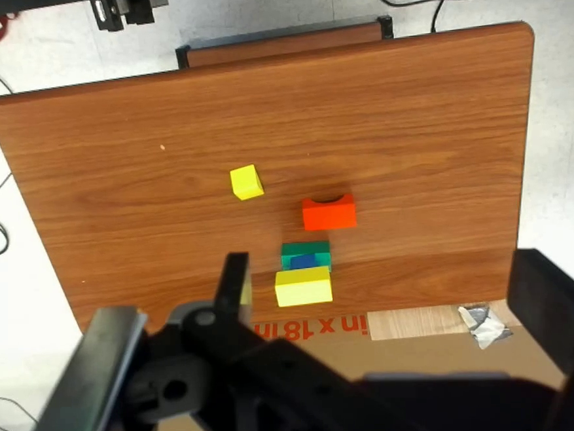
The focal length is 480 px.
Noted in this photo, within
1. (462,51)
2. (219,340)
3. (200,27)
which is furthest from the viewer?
(200,27)

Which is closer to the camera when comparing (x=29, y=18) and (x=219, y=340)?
(x=219, y=340)

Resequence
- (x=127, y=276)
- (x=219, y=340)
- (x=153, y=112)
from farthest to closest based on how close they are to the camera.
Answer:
(x=127, y=276) > (x=153, y=112) > (x=219, y=340)

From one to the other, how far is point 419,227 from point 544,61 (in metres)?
0.880

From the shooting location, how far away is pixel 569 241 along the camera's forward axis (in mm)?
1419

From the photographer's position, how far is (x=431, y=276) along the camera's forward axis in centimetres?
60.8

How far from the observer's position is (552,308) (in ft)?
0.436

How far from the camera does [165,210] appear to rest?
1.937ft

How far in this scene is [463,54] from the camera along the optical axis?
0.486 metres

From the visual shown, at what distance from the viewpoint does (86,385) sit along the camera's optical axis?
91mm

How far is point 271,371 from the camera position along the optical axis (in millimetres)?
88

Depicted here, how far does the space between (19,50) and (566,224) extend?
158.2cm

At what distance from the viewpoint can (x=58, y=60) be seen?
1260mm

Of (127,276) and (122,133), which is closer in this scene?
(122,133)

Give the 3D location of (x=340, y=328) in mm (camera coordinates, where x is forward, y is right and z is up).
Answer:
(637, 71, -151)

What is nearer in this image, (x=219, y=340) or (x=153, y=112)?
(x=219, y=340)

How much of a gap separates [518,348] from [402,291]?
162 millimetres

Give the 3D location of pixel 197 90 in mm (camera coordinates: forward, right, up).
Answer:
(523, -97, 136)

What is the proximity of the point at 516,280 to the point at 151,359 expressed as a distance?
0.116 meters

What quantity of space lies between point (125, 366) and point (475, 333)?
0.600 meters

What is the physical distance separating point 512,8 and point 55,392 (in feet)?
4.309

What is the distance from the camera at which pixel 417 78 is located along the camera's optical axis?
0.500 meters

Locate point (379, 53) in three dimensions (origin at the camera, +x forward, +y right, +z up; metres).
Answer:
(0.492, 0.096, 0.167)
